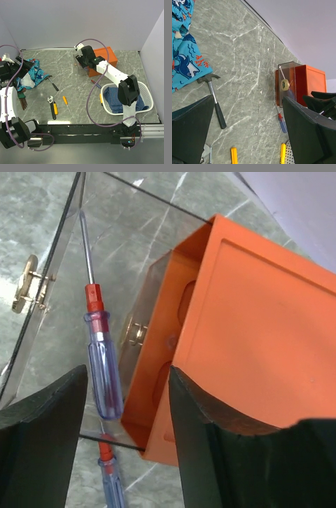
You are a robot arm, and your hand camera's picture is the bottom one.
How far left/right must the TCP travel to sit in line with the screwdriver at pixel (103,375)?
1.8 cm left.
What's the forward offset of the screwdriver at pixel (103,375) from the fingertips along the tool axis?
2.6 cm.
